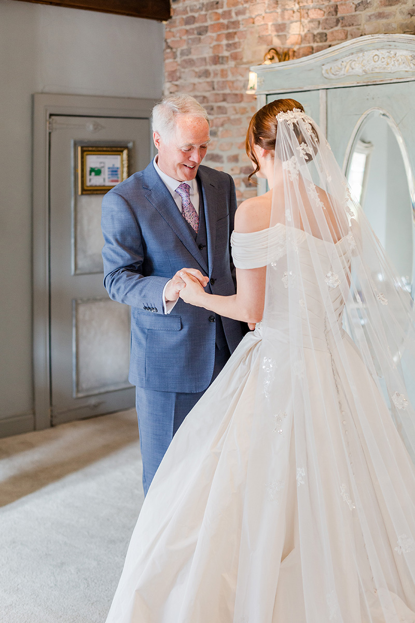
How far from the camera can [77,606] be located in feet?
7.85

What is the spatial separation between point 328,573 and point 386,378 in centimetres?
59

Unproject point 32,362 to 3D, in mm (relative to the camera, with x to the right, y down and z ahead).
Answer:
(-1192, 344, 4266)

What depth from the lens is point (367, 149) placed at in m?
3.32

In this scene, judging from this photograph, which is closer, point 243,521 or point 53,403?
point 243,521

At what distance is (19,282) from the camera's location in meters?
4.15

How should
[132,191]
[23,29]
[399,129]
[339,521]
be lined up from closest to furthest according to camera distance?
[339,521] → [132,191] → [399,129] → [23,29]

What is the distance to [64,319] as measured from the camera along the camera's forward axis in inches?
172

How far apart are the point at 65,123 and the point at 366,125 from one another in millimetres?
2027

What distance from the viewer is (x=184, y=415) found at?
2.36 metres

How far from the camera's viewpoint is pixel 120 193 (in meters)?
2.30

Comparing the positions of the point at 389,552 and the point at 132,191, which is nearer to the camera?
the point at 389,552

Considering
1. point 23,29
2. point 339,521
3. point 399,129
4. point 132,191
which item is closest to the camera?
point 339,521

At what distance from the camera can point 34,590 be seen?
250 centimetres

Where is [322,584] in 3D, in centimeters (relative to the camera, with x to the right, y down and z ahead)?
(30, 72, 165)

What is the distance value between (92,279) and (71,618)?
257 cm

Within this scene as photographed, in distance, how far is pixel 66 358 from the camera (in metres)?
4.41

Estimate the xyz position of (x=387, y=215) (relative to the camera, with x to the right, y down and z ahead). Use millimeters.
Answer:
(958, -509, 3330)

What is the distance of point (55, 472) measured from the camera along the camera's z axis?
3670 millimetres

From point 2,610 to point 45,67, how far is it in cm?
323

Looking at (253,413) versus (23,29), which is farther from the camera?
(23,29)

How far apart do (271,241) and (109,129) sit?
2.95 metres

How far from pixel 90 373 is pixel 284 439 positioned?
299 centimetres
